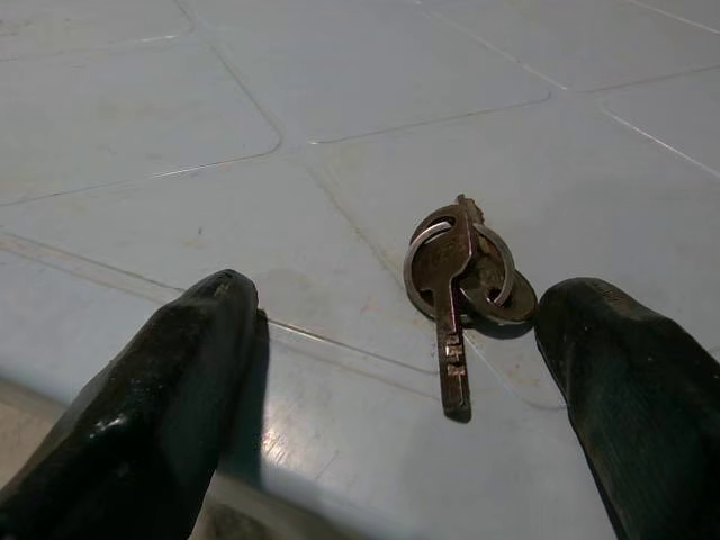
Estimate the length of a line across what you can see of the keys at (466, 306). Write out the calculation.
Actual size ≈ 2.7 cm
Endpoints: (429, 319), (531, 286)
Size in the image = √((531 − 429)² + (319 − 286)²) = 107 px
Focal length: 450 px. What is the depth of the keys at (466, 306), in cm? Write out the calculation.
Distance from the camera = focal length × actual size / size in the image = 450 × 2.7 / 107 = 11.4 cm
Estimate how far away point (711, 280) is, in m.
0.115
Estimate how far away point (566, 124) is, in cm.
16.6
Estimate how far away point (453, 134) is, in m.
0.160
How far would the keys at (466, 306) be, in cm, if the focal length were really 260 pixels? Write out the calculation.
Distance from the camera = focal length × actual size / size in the image = 260 × 2.7 / 107 = 6.6 cm
